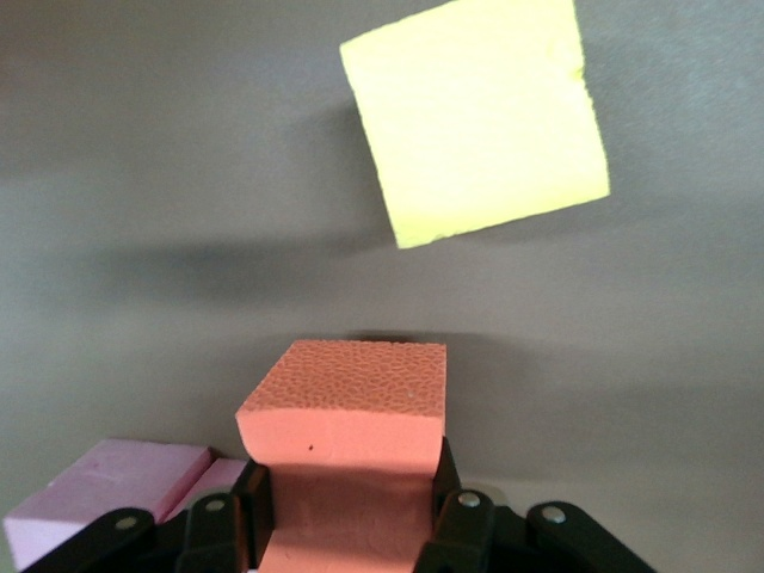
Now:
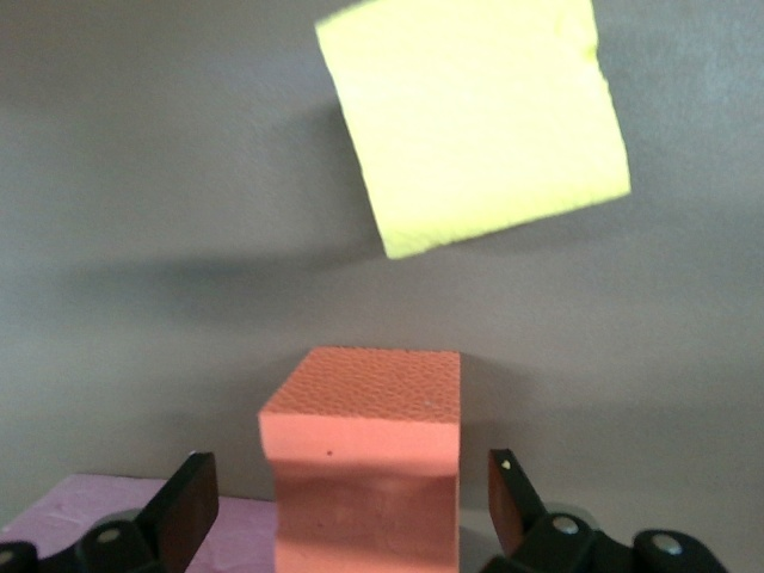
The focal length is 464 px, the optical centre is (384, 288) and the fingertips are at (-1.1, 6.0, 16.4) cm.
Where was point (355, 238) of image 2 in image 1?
[367, 227]
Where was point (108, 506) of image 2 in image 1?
[138, 467]
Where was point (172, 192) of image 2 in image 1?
[196, 182]
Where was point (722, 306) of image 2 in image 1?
[699, 294]
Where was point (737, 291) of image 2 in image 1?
[712, 281]
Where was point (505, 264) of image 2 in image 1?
[503, 254]
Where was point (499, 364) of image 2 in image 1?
[495, 344]
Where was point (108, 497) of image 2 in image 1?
[138, 459]
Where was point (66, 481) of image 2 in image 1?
[100, 445]
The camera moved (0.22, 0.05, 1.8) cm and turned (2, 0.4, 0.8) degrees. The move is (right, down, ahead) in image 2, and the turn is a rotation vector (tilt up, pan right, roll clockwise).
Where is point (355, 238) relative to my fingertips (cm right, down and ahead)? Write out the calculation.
Match in image 1: (367, 227)
Lens distortion: small
Without the rotation = (367, 227) rotated by (-2, -0.4, -0.8) degrees = (363, 244)
Parallax in x = 363 − 355 = 8 px, too small to triangulate
Depth by eye ≈ 18.0 cm
Right of the camera = (x − centre x) × depth / focal length = (355 − 384) × 18.0 / 464 = -1.1 cm
Down from the camera = (y − centre y) × depth / focal length = (238 − 288) × 18.0 / 464 = -1.9 cm
From the fingertips = (right, down, depth) − fingertips = (-1.1, -1.9, 18.0) − (-1.1, 6.0, 16.4) = (0.0, -7.9, 1.6) cm
Between the fingers? no
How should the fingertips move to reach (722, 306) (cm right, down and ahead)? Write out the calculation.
Match in image 1: (699, 294)
Lens distortion: small
Without the rotation = (699, 294) rotated by (-2, -0.4, -0.8) degrees = (695, 306)
Parallax in x = 695 − 722 = -27 px
Pixels from centre = 695 − 384 = 311 px
Depth = (focal length × move right − pixels from centre × move ahead) / parallax = (464 × 0.22 − 311 × 1.8) / (-27) = (102.08 − 559.8) / (-27) = -457.72 / (-27) = 17.0 cm
Right of the camera ≈ 12.6 cm
Down from the camera ≈ 0.7 cm
From the fingertips = (right, down, depth) − fingertips = (12.6, 0.7, 17.0) − (-1.1, 6.0, 16.4) = (13.7, -5.3, 0.6) cm
Between the fingers? no
